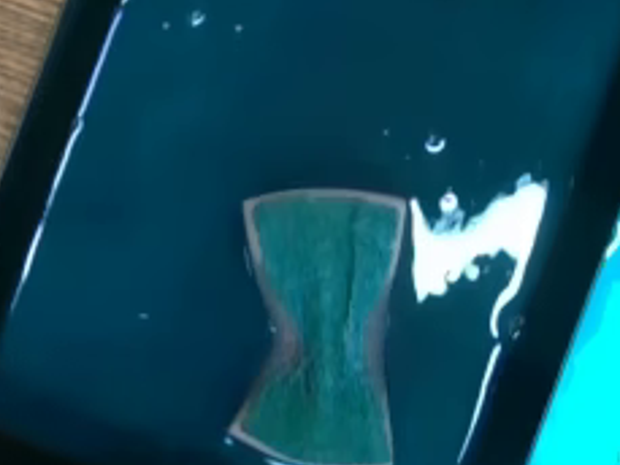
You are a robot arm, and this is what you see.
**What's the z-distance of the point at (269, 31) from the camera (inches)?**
12.3

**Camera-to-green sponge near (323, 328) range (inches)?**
11.3

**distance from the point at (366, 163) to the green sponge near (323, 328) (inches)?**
2.4

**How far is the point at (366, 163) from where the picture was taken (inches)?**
12.3

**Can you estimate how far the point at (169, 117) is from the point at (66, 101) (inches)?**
1.4

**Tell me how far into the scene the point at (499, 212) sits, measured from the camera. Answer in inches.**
12.3

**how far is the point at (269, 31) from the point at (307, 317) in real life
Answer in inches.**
4.0

